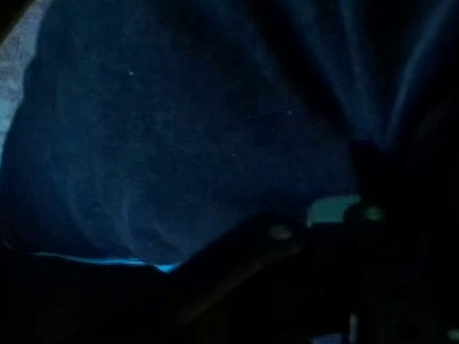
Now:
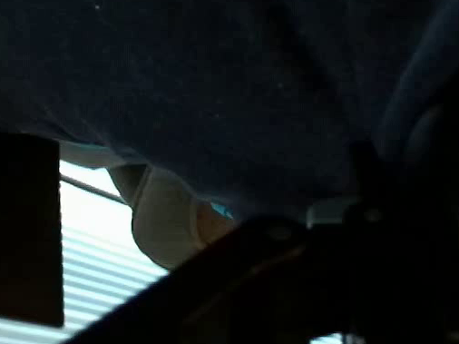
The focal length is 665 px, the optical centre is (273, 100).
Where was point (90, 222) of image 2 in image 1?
out of view
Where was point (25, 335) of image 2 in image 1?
out of view
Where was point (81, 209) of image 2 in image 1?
out of view
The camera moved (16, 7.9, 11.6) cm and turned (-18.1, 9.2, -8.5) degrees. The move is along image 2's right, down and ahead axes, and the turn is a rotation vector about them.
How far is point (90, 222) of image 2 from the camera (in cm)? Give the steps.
In image 1: out of view, so can't triangulate
Estimated depth: about 110.9 cm
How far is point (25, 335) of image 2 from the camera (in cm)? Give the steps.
In image 1: out of view, so can't triangulate
Estimated depth: about 91.9 cm
